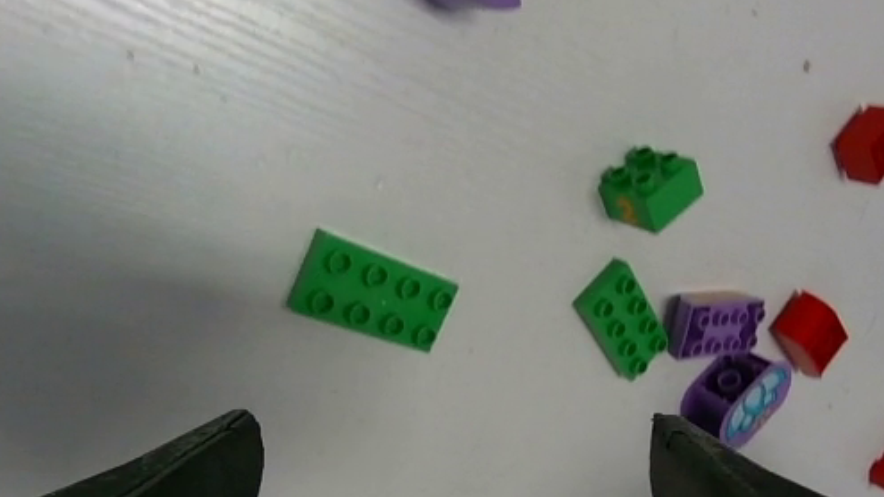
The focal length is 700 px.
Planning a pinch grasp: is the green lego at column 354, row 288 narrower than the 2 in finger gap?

yes

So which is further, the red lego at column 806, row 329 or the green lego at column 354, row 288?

red lego

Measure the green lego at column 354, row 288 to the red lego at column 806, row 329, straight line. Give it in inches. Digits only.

12.0

